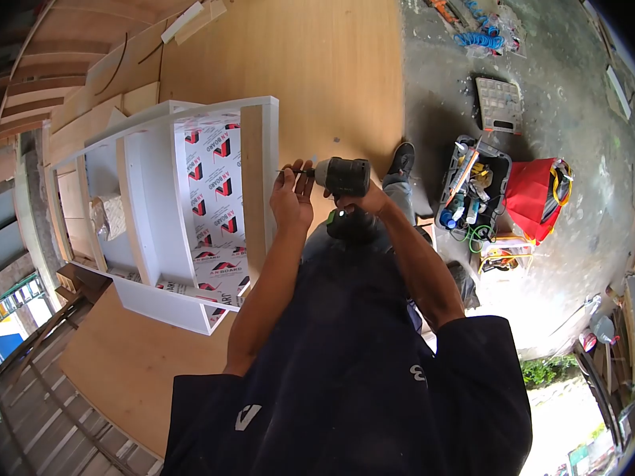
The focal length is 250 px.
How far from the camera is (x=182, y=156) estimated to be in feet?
4.028

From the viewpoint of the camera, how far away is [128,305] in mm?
798

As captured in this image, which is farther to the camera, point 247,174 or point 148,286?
point 148,286

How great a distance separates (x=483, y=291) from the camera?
4.072 ft

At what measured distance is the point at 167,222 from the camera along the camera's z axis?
24.64 inches

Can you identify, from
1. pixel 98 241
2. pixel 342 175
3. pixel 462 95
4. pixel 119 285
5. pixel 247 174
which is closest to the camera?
pixel 342 175

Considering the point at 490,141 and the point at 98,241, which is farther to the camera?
the point at 490,141

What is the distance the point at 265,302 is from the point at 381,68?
1.161 meters

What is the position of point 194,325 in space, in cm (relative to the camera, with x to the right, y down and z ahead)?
(-42.4, 30.0, 73.4)

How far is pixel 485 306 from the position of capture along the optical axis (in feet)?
3.920

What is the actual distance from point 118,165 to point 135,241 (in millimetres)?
251

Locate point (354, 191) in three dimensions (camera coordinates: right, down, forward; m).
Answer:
(0.067, -0.083, 0.435)

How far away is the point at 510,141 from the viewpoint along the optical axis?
3.117 ft

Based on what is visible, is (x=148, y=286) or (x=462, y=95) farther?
(x=462, y=95)

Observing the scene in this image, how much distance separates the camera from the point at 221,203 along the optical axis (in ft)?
4.328

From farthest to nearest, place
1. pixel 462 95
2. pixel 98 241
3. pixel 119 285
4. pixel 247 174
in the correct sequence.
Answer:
1. pixel 462 95
2. pixel 119 285
3. pixel 98 241
4. pixel 247 174

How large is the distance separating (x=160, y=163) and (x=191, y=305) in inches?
18.32

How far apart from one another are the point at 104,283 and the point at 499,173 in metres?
2.935

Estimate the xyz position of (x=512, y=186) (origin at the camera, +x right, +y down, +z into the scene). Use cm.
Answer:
(99.8, -27.8, 94.3)

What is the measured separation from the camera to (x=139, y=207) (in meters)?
0.596

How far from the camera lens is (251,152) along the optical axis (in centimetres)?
47.5

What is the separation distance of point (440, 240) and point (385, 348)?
1.141 m

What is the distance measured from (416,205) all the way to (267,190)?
3.113ft
